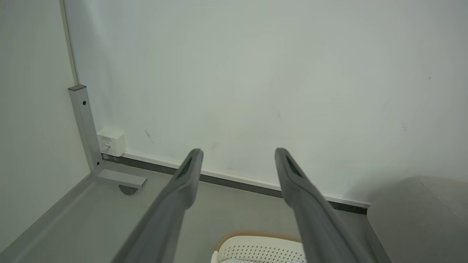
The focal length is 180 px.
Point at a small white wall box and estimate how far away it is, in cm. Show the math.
Pixel: (111, 141)
Opposite edges: (111, 129), (111, 155)
Span in the image = 155 - 129 = 26 px
Physical span ≈ 10.8 cm
Distance = focal length * physical span / span in the image = 180 * 10.8 / 26 = 74.8 cm
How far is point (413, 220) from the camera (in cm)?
48.5
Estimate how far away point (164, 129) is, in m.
0.699
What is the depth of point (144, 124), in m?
0.697
